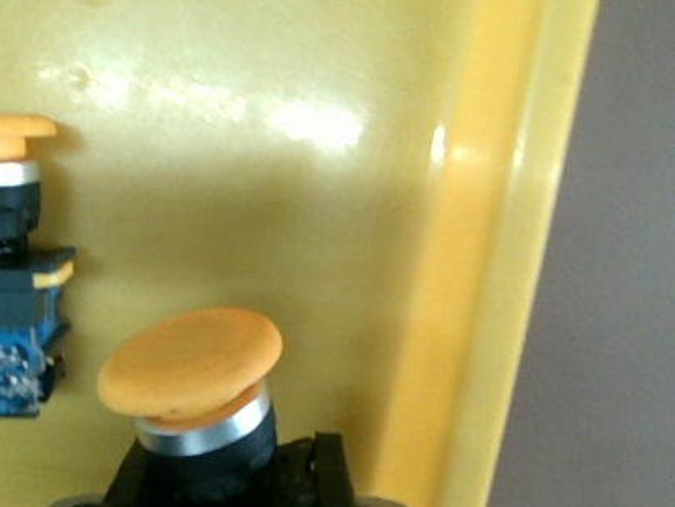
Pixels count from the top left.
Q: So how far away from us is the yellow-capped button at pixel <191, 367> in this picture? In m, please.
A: 0.131 m.
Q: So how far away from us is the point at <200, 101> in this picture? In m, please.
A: 0.180 m.
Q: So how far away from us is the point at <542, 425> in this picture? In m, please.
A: 0.212 m.
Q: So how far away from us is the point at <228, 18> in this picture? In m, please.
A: 0.178 m.
